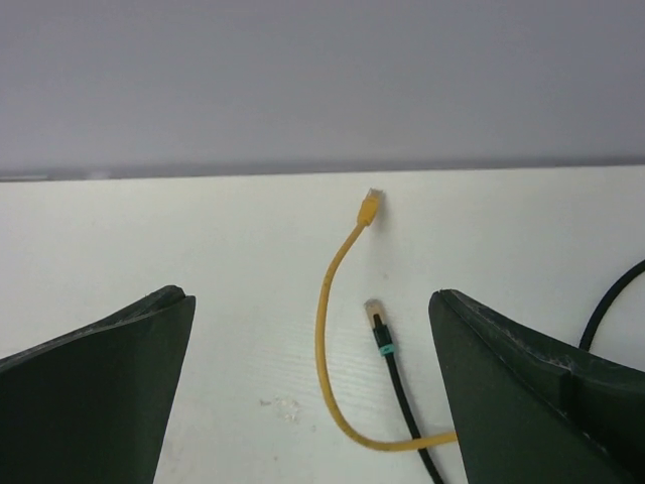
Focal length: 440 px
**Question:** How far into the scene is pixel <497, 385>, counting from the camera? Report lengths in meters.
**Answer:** 0.097

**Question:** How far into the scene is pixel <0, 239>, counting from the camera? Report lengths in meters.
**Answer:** 0.558

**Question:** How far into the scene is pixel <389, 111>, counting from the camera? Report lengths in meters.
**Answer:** 0.308

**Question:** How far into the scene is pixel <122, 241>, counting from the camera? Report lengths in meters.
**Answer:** 0.475

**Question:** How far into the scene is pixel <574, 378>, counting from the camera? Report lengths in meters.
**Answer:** 0.072

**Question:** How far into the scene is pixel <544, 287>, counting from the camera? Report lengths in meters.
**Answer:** 0.307

